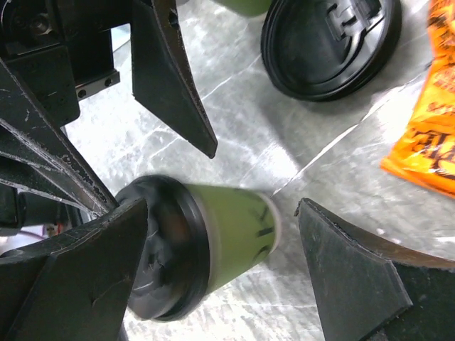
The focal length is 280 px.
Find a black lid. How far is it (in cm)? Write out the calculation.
Position in the image: (324, 47)
Endpoints: (261, 50), (393, 50)
Size in the image = 393 - 261 = 132 px
Real size ≈ 9.1 cm
Distance from the camera = focal length * real size / size in the image = 280 * 9.1 / 132 = 19.3 cm
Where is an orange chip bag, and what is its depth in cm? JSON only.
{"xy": [421, 158], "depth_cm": 16.1}
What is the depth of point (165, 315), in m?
0.158
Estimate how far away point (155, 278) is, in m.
0.149
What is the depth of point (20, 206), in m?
0.458
